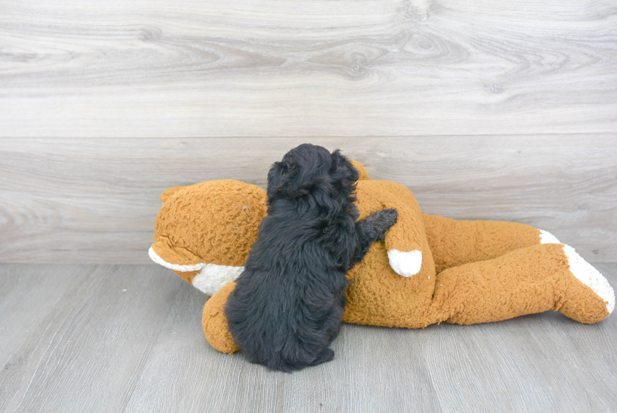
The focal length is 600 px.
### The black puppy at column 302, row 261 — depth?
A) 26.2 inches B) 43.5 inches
A)

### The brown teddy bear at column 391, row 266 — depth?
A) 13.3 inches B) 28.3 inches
B)

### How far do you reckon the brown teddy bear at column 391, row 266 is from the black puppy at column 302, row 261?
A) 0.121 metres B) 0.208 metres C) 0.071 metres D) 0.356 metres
A)

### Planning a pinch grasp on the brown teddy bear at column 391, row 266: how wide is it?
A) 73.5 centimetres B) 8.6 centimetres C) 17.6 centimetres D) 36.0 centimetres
C)

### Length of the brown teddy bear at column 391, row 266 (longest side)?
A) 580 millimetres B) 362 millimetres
A)

